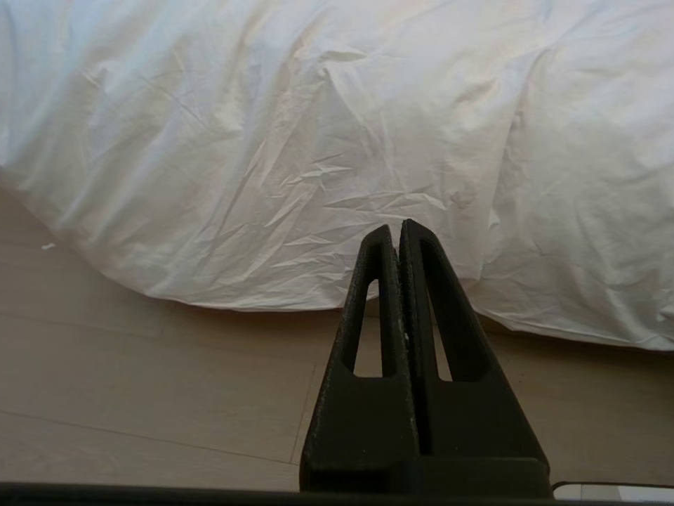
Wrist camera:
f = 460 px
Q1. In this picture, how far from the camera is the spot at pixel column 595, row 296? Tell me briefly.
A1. Along the camera's viewing axis, the spot at pixel column 595, row 296 is 60.6 centimetres out.

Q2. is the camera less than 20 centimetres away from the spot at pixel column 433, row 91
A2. No

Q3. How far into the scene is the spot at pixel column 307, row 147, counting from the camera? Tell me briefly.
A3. The spot at pixel column 307, row 147 appears at a camera distance of 59.6 centimetres.

